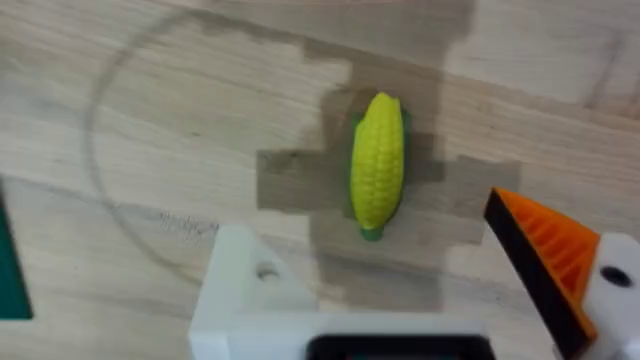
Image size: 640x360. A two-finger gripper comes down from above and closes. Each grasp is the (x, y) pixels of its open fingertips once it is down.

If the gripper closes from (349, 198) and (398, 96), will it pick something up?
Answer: No

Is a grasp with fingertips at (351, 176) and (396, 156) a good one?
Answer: No

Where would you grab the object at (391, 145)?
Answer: [[333, 168], [413, 167]]

